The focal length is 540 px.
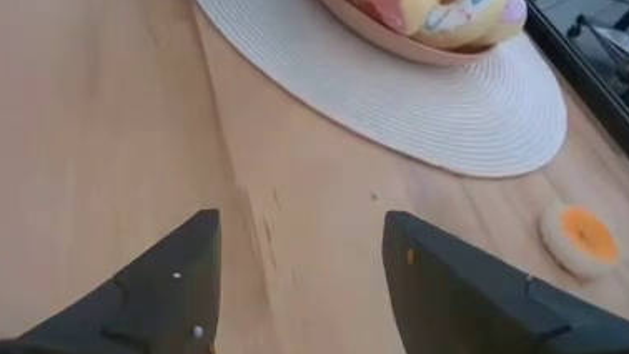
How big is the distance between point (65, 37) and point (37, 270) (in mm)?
145

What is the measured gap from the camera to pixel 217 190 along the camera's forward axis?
27.2 cm

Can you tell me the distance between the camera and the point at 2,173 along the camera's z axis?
0.736 feet

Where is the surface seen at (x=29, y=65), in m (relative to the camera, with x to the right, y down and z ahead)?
(-0.149, -0.058, 0.266)

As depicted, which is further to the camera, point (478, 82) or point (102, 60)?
point (478, 82)

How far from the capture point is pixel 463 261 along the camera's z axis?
85 millimetres

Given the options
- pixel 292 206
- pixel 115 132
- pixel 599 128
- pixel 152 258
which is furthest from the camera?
pixel 599 128

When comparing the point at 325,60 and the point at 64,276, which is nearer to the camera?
the point at 64,276

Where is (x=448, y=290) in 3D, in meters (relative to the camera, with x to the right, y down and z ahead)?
(0.019, 0.016, 0.083)

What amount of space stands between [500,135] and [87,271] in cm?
31.9

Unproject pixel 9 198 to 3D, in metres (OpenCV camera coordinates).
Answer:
(-0.130, 0.009, 0.219)

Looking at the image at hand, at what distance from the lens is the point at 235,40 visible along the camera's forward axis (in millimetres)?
352

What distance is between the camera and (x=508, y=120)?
0.442 metres

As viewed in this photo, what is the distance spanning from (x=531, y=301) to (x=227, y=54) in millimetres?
299

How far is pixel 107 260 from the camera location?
8.80 inches

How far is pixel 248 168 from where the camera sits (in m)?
0.291

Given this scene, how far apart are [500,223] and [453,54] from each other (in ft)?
0.459

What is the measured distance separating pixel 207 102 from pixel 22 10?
0.117 meters

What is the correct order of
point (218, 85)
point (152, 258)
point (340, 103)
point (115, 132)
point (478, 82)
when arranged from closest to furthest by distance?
point (152, 258), point (115, 132), point (218, 85), point (340, 103), point (478, 82)

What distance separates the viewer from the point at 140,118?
278 mm

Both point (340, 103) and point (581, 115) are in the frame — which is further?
point (581, 115)

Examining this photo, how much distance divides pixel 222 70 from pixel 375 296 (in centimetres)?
16.1

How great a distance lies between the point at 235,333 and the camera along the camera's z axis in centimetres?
23.1
